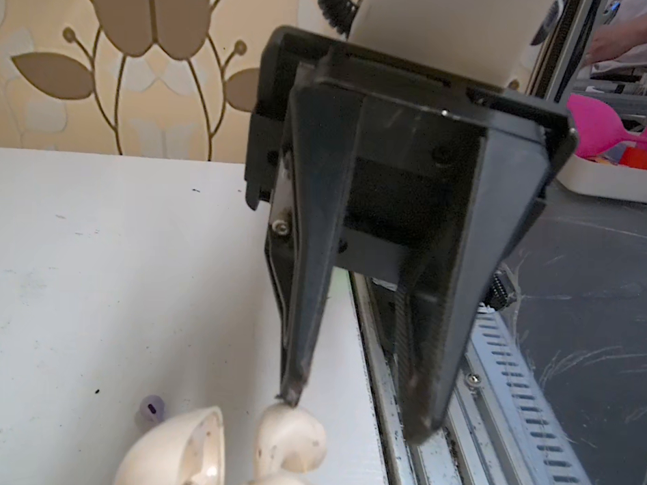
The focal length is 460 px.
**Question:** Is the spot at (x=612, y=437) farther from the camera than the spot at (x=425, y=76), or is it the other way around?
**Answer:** the spot at (x=612, y=437)

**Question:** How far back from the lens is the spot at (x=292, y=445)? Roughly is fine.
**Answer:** 10 centimeters

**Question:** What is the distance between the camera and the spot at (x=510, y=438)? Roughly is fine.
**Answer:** 31 centimeters

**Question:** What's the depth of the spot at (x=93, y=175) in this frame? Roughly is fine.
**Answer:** 56 centimeters

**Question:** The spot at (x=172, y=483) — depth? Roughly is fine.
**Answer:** 8 centimeters

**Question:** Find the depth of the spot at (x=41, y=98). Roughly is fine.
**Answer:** 65 centimeters

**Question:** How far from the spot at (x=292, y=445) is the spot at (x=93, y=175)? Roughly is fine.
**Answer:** 56 centimeters

